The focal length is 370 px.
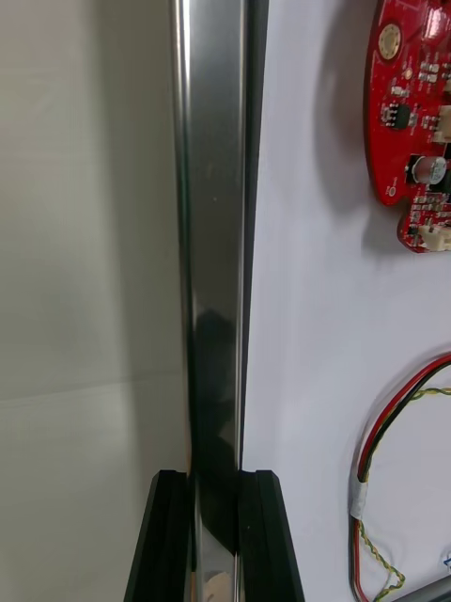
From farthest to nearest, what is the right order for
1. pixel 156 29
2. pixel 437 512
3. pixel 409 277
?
1. pixel 437 512
2. pixel 409 277
3. pixel 156 29

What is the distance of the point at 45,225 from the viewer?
0.090m

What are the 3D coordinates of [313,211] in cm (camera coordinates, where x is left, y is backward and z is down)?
(-2.8, -11.0, -2.7)

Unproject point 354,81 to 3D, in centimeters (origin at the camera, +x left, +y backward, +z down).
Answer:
(-3.8, -10.1, -6.0)

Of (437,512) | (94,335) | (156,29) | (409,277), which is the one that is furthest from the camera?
(437,512)

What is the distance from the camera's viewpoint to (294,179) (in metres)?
0.104

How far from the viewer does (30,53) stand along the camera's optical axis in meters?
0.078

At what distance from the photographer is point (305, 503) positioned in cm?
16.0

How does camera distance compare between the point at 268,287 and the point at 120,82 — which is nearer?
the point at 120,82

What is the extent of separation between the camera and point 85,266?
3.81 inches

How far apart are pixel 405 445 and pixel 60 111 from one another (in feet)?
0.612

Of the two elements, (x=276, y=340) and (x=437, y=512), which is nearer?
(x=276, y=340)

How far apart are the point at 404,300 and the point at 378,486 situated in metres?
0.098

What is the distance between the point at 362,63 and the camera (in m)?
0.100

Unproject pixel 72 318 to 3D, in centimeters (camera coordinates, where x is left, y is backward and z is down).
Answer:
(3.9, -10.1, 0.5)

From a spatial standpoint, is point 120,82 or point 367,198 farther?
point 367,198

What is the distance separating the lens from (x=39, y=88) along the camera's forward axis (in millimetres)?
81

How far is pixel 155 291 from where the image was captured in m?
0.106

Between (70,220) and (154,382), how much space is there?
55 millimetres

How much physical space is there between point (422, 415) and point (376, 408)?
0.030 metres

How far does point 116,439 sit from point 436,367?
131 millimetres

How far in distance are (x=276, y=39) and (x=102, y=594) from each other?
19.7 cm

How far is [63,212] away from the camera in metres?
0.090
